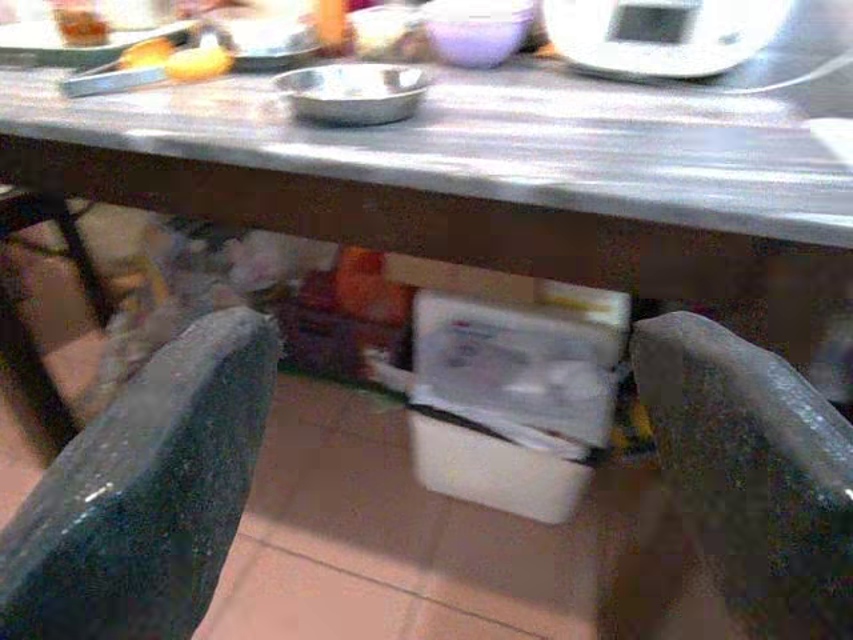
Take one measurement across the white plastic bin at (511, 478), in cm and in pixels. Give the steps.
Physical size: about 29.6 cm
Opposite edges: (411, 447), (578, 499)
Apparent size = sqrt((578 - 411)^2 + (499 - 447)^2) = 175 px
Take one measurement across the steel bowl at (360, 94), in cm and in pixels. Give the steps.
Physical size: about 13.2 cm
Opposite edges: (283, 98), (426, 91)
Apparent size = sqrt((426 - 283)^2 + (98 - 91)^2) = 143 px
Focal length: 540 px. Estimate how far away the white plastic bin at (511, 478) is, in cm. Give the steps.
Distance = focal length * physical size / apparent size = 540 * 29.6 / 175 = 91.3 cm
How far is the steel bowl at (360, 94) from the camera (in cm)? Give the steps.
Distance = focal length * physical size / apparent size = 540 * 13.2 / 143 = 49.8 cm
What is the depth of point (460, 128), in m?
0.502
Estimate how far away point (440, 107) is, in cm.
56.6
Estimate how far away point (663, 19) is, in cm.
64.7
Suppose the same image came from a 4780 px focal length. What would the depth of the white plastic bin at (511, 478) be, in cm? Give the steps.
Distance = focal length * physical size / apparent size = 4780 * 29.6 / 175 = 808.5 cm
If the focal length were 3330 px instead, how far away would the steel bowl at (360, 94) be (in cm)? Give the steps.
Distance = focal length * physical size / apparent size = 3330 * 13.2 / 143 = 307.4 cm
